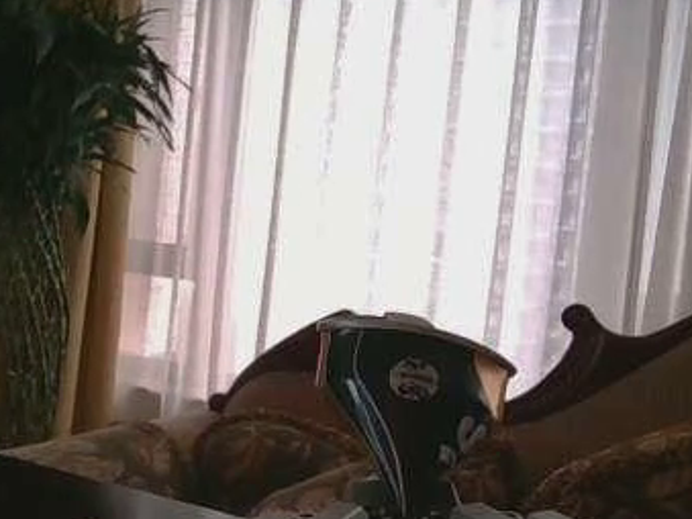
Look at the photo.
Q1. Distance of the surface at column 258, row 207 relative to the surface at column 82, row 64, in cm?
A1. Somewhere around 76.3 cm.

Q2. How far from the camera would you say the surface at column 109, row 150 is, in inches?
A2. Roughly 87.9 in from the viewpoint.

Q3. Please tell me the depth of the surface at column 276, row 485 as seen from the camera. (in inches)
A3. Somewhere near 62.0 in.

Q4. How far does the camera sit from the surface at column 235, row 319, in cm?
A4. 263.6 cm, roughly.

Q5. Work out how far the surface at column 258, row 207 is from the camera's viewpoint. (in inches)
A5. The camera is 103.2 in from the surface at column 258, row 207.

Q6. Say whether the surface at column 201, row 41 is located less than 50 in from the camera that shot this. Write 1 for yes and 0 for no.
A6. 0

